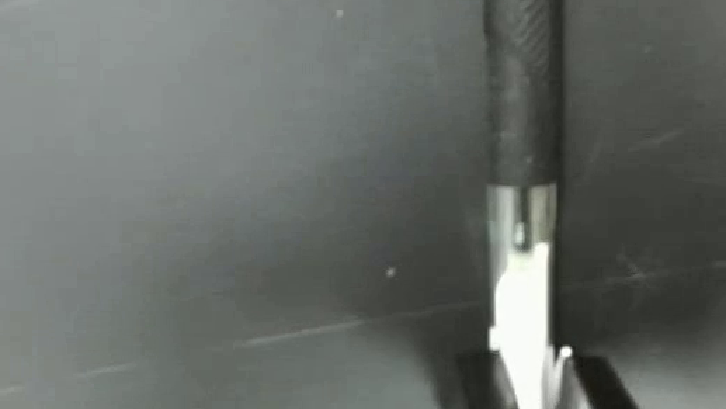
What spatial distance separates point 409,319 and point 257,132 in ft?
0.14

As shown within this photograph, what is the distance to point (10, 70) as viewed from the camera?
176 mm

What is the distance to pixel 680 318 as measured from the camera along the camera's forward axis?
17.4 cm

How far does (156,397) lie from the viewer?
18.6 cm

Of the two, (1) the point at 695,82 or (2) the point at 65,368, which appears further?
(2) the point at 65,368

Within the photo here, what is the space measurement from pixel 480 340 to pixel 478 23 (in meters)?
0.05

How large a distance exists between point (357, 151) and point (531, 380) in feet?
0.16

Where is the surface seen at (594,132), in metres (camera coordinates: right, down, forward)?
(0.037, -0.011, 0.169)

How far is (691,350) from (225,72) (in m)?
0.09

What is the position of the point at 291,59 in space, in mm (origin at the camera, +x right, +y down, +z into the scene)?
(-12, -23, 171)

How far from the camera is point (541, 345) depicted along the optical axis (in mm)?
175

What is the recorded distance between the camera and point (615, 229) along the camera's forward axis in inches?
6.77

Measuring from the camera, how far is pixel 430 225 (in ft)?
0.57

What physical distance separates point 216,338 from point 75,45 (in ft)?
0.18

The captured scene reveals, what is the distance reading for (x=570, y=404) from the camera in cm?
15.9

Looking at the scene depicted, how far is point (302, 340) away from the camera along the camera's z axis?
181 millimetres

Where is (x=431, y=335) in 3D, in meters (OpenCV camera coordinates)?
(0.012, 0.023, 0.179)

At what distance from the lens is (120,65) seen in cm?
17.4
